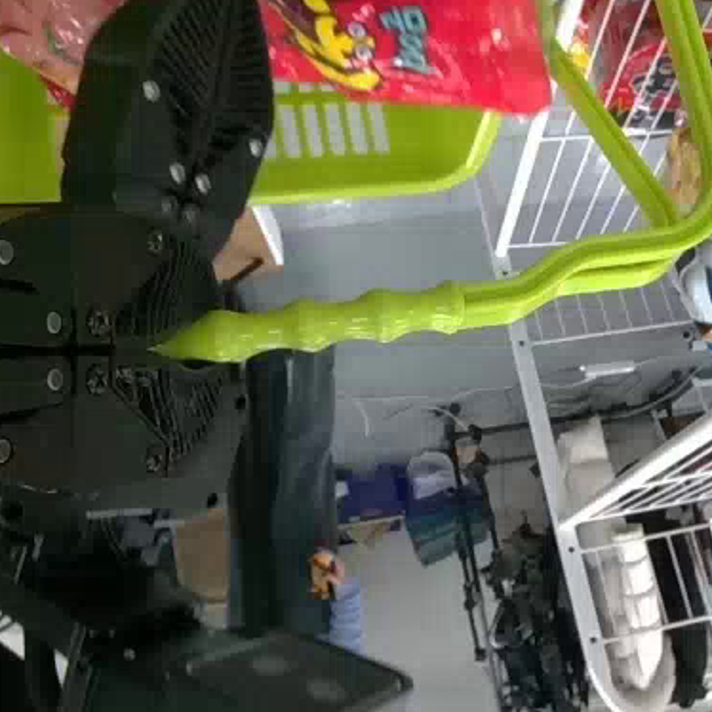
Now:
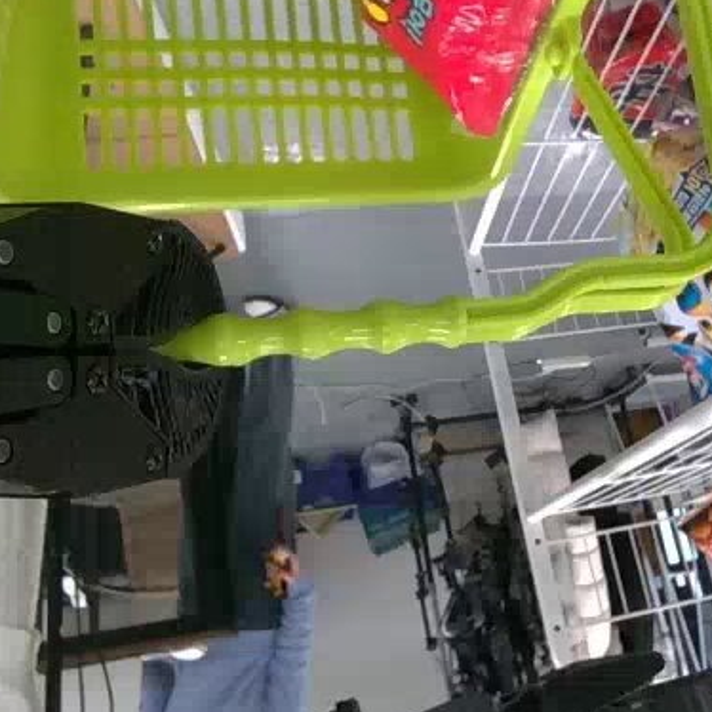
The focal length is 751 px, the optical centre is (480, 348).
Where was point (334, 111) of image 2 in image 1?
[329, 104]
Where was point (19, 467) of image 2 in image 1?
on the gripper
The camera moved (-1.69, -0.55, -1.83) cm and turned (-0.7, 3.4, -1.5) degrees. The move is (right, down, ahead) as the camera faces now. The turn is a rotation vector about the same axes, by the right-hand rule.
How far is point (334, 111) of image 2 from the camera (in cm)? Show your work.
Same point in image 1: (329, 104)
Lens distortion: small
Without the rotation = (329, 104) rotated by (0.7, -3.4, 1.5) degrees = (288, 86)
Shift in x = 288 − 334 = -46 px
Pixels from centre = 288 − 480 = -192 px
Depth = (focal length × move right − pixels from centre × move ahead) / shift = (751 × (-1.69) − (-192) × (-1.83)) / (-46) = (-1269.19 − 351.36) / (-46) = -1620.55 / (-46) = 35.2 cm
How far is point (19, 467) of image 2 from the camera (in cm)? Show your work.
Same point in image 1: it moves with the camera, so can't triangulate
Depth ≈ 11.3 cm
